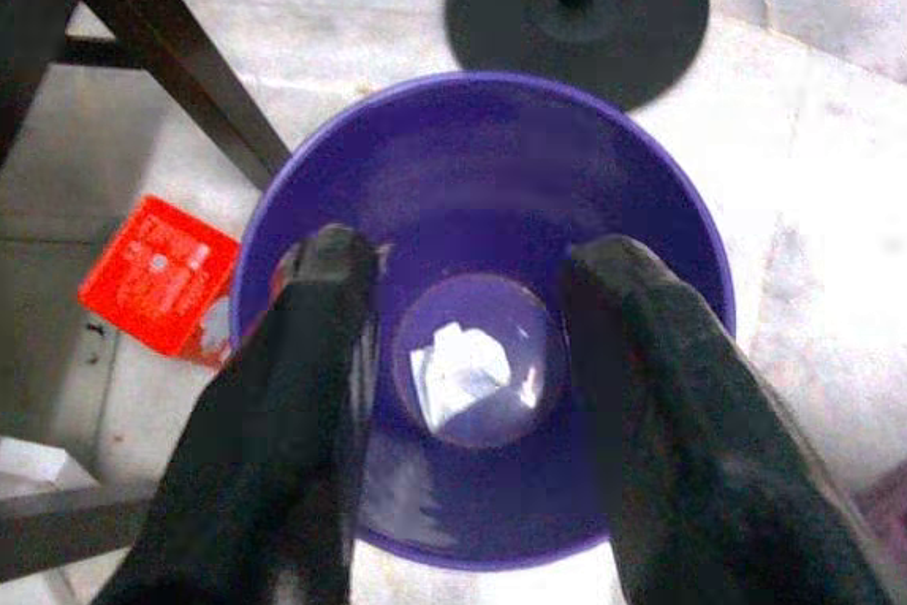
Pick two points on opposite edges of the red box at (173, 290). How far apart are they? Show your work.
True size ≈ 11.5 cm
Endpoints: (141, 342), (213, 228)
Size in pixels = √((213 − 141)² + (342 − 228)²) = 135 px
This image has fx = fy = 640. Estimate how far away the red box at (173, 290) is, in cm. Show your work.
Depth = focal length × true size / size in pixels = 640 × 11.5 / 135 = 54.5 cm
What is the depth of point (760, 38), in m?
0.69
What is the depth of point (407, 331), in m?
0.61
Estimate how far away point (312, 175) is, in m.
0.39
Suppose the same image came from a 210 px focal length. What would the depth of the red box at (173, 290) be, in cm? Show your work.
Depth = focal length × true size / size in pixels = 210 × 11.5 / 135 = 17.9 cm
